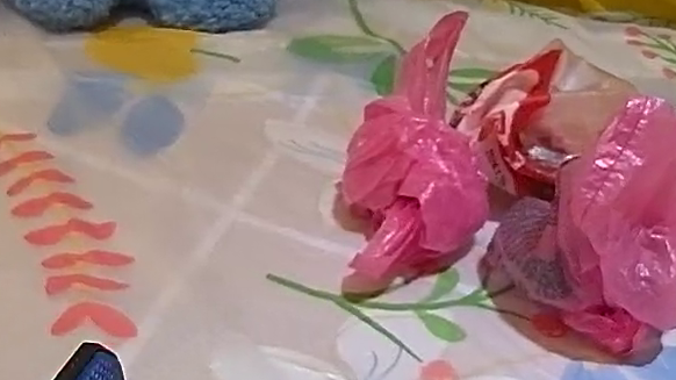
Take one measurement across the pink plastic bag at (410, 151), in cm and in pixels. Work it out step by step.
Real span ≈ 4.8 cm
Endpoints: (346, 155), (474, 149)
Span in the image = √((474 − 346)² + (155 − 149)²) = 128 px
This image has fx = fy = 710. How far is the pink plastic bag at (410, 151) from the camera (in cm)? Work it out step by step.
Distance from the camera = focal length × real span / span in the image = 710 × 4.8 / 128 = 26.6 cm
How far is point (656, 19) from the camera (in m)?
0.520
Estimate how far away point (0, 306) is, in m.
0.204
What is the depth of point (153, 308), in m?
0.223
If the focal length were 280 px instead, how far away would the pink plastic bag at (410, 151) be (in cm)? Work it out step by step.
Distance from the camera = focal length × real span / span in the image = 280 × 4.8 / 128 = 10.5 cm
